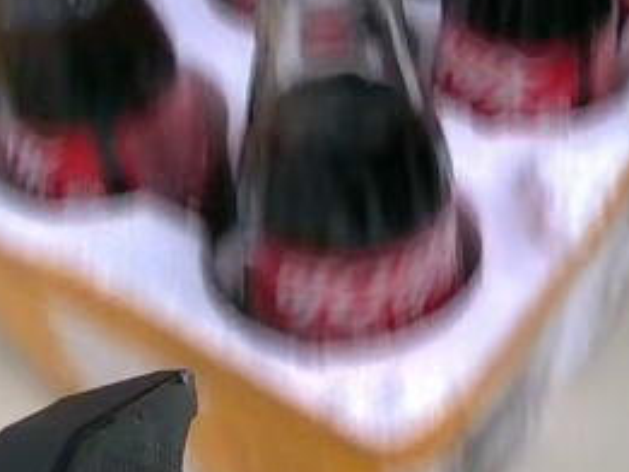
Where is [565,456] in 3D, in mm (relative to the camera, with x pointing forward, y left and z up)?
(280, -76, -67)

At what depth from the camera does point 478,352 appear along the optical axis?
0.196 metres

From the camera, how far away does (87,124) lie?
0.240 m

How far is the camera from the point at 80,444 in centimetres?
7.7

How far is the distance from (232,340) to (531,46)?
0.359 feet

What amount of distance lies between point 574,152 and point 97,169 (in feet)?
0.385

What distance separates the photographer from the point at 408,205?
0.652 ft

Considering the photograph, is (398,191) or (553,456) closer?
(398,191)

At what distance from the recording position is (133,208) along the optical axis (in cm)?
23.7

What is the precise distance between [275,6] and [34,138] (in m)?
0.090

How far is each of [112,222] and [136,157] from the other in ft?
0.066

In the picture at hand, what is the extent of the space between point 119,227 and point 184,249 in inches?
0.71

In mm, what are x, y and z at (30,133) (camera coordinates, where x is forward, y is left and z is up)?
(244, 68, 24)

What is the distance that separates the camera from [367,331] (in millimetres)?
206

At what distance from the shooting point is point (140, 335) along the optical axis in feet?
0.753

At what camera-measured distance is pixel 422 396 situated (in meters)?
0.192

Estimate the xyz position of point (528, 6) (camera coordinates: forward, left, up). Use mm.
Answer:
(241, -54, 58)

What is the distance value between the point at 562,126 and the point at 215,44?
0.105 m

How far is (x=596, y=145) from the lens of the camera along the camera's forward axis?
0.235 metres

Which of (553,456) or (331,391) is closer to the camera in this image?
(331,391)
